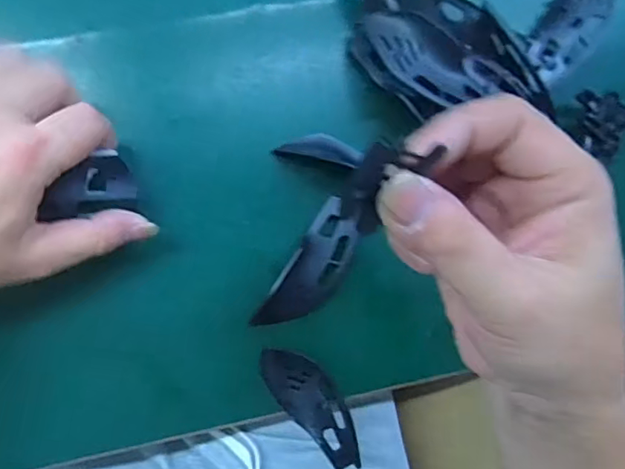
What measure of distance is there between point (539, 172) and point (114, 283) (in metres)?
0.241

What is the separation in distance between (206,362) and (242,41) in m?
0.199

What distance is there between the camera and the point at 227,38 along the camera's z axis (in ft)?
1.138

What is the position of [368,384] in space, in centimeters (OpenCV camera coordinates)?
(3.6, 10.1, 37.1)

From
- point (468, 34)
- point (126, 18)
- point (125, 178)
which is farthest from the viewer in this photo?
point (468, 34)

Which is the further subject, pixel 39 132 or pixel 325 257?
pixel 325 257

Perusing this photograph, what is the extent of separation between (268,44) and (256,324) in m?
0.173

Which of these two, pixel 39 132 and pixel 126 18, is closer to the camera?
pixel 39 132

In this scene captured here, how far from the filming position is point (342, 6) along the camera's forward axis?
1.173 feet

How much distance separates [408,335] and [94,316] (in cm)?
20.3

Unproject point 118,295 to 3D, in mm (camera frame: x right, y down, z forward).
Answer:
(-120, 38, 332)

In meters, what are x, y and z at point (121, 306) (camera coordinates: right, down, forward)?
(-0.118, 0.045, 0.331)

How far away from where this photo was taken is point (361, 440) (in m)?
0.425

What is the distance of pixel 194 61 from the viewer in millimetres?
345

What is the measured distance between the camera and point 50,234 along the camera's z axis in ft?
0.874

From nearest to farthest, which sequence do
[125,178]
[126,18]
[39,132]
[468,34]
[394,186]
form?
[394,186] → [39,132] → [125,178] → [126,18] → [468,34]

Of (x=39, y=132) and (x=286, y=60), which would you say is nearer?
(x=39, y=132)

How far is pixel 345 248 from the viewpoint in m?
0.353

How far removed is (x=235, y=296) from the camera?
0.347 metres

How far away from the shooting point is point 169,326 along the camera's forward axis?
33.7cm

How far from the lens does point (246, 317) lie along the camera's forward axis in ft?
1.137

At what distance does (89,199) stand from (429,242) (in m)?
0.184

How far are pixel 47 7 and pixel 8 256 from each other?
161 millimetres
